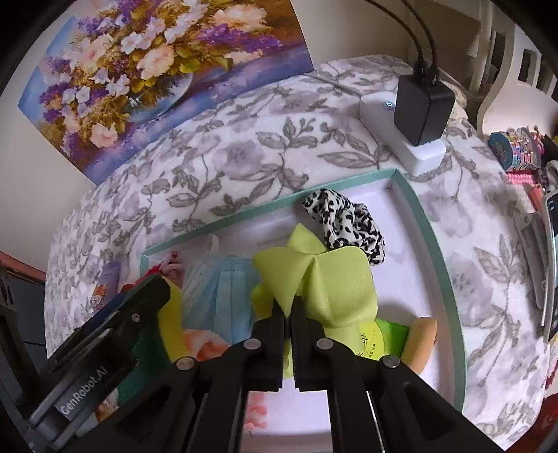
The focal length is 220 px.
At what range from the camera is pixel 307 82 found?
11.09 inches

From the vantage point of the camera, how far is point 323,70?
28.5 centimetres

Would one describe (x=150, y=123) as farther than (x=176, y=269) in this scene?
Yes

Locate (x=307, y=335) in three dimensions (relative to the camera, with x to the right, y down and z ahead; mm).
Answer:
(11, 39, 86)

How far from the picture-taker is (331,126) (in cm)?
23.5

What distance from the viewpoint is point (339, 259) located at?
0.126 metres

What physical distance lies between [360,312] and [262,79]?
1.274 feet

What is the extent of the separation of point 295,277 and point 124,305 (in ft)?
0.331

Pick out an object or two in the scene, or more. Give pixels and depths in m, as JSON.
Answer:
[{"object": "black charger", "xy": [419, 107], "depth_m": 0.127}, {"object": "tray", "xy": [429, 244], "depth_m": 0.149}, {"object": "blue face mask", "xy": [223, 292], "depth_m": 0.162}, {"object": "lime-green cloth", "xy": [335, 278], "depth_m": 0.122}, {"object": "leopard-print scrunchie", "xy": [349, 223], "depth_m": 0.135}]

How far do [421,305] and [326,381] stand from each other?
13.5 centimetres

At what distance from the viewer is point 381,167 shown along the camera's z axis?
203 millimetres

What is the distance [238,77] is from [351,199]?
0.992ft

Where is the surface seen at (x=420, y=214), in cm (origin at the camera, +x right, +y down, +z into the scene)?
(11.6, -2.6, 15.4)

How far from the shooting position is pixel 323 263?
4.91 inches

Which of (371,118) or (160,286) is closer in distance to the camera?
(160,286)

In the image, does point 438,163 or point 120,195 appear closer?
point 438,163

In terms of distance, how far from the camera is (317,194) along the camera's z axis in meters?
0.151

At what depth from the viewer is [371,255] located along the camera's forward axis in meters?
0.141
